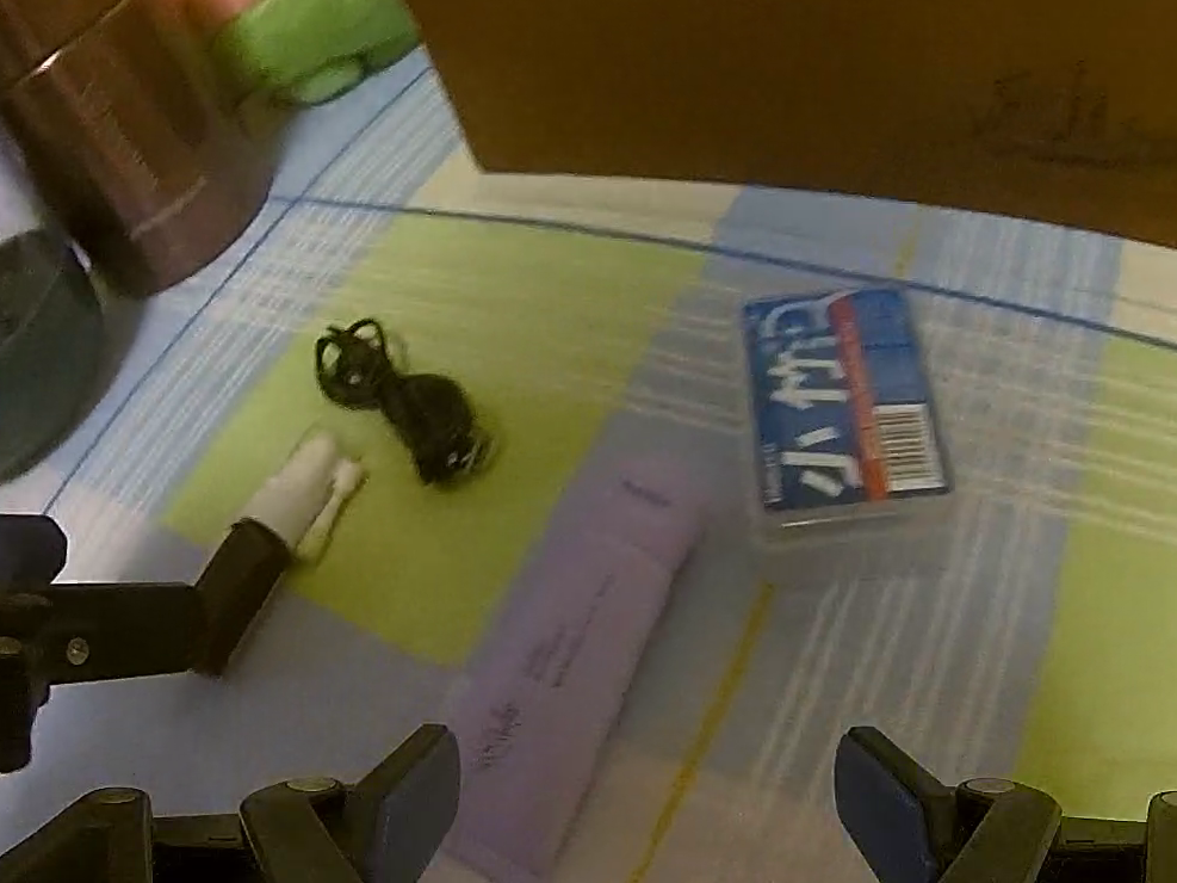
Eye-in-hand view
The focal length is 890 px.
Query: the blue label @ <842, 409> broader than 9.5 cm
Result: Nope
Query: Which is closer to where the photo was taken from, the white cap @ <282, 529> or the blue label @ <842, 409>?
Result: The blue label is in front.
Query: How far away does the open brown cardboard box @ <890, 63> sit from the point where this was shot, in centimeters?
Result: The camera is 25.3 cm from the open brown cardboard box @ <890, 63>.
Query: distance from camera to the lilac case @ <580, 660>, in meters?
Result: Close to 0.214 m.
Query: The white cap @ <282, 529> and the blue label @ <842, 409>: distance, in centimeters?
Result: roughly 17.3 cm
